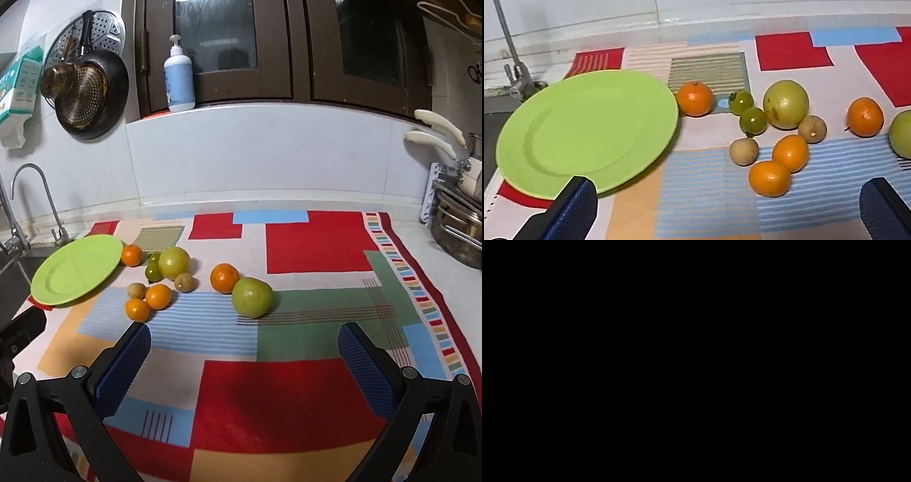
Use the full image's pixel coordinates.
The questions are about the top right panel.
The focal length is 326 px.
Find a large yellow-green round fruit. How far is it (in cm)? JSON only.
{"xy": [786, 96], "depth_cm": 32.2}
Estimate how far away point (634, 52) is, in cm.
49.4
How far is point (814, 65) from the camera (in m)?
0.449
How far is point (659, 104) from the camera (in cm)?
36.7
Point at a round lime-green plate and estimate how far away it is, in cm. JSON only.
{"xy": [585, 134], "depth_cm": 34.6}
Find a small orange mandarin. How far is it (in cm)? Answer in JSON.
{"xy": [693, 98], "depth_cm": 35.6}
